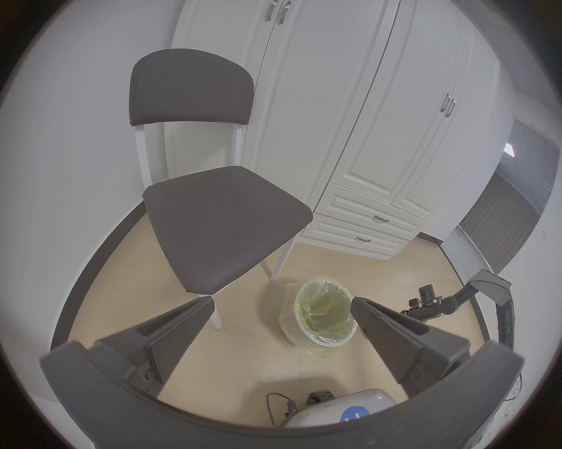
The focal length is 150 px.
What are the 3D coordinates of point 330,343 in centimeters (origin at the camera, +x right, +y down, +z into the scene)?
(14.1, 34.0, 35.1)

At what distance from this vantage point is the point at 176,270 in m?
0.22

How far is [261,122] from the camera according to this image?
51.3 cm

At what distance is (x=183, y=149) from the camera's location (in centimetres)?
57.7

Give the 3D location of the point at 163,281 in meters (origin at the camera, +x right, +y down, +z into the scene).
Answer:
(-0.525, 0.254, 0.549)

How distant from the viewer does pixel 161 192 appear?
0.33 metres

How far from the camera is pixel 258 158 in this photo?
2.025 ft

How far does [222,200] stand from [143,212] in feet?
2.67

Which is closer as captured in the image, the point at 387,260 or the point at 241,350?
the point at 241,350

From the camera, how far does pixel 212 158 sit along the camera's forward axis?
24.03 inches

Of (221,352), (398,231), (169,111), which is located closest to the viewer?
(169,111)

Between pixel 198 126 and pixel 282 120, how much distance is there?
0.35m

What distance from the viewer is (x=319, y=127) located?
1.695ft

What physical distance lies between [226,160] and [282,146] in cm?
25.0

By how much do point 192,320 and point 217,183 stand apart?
425 millimetres

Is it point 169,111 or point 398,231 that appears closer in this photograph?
point 169,111

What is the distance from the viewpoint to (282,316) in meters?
0.44

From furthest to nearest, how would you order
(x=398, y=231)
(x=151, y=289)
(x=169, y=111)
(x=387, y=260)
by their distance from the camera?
(x=387, y=260), (x=398, y=231), (x=151, y=289), (x=169, y=111)

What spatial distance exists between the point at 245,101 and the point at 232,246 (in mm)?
476

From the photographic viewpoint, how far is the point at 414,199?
0.69 meters

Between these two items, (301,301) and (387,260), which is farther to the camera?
(387,260)

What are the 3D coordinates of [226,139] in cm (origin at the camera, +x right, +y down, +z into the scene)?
(-22.1, -35.0, 55.6)

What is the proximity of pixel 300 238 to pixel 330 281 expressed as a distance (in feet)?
1.47
